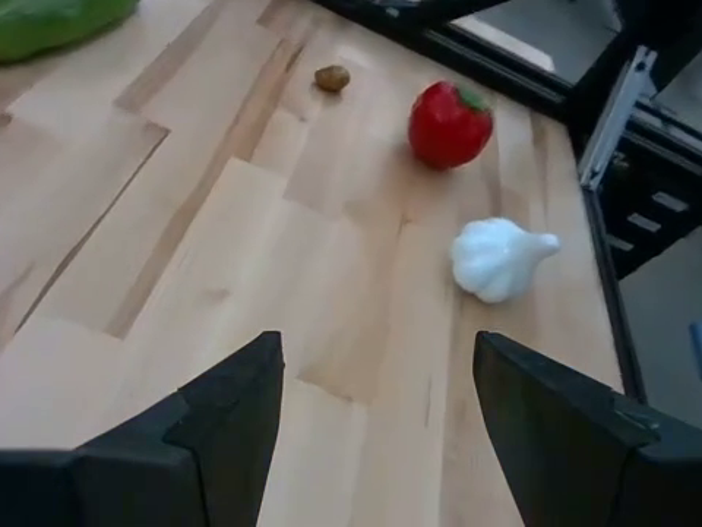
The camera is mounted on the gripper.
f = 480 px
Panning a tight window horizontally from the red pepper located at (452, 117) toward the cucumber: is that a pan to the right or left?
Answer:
left
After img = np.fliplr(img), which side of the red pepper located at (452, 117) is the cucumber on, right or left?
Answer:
right
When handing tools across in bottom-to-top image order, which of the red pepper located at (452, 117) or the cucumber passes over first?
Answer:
the red pepper
